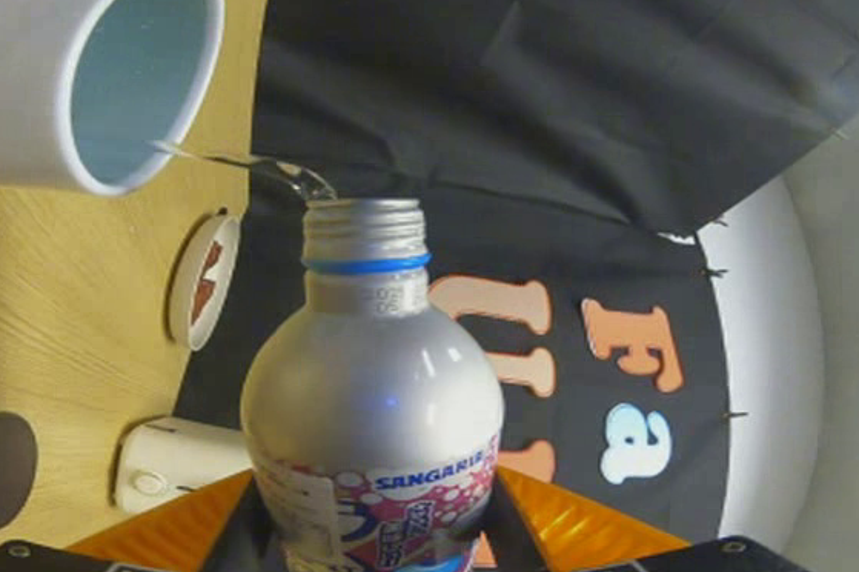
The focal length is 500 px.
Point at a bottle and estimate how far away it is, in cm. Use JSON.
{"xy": [374, 411], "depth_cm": 9.8}
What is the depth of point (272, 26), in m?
0.702
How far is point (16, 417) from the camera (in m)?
0.244
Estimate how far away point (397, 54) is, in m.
0.742
